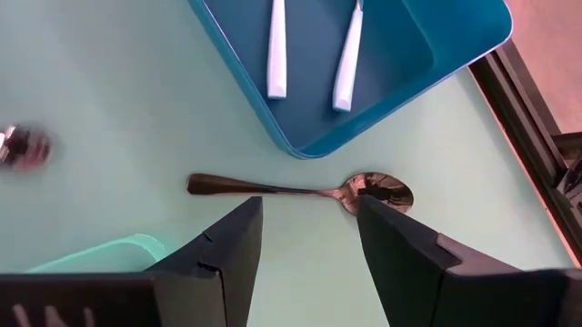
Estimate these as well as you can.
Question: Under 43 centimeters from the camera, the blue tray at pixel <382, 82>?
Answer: Yes

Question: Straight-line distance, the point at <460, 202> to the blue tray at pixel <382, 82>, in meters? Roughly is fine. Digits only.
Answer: 0.12

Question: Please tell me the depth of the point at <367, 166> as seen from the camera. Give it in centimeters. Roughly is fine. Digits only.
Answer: 25

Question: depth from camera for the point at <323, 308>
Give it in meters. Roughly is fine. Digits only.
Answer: 0.23

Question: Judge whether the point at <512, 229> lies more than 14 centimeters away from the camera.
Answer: Yes

